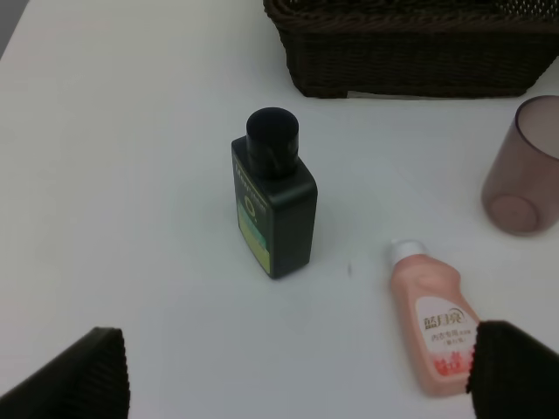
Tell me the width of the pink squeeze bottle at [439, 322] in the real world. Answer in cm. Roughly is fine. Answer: 5cm
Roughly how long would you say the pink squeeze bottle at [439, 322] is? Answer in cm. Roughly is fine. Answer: 11cm
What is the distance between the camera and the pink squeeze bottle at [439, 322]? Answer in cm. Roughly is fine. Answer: 37cm
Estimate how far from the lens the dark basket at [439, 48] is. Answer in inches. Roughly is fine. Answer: 19in
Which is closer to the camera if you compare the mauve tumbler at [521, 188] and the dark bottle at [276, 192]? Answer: The dark bottle
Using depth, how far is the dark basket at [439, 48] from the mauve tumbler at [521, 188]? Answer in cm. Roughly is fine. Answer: 16cm
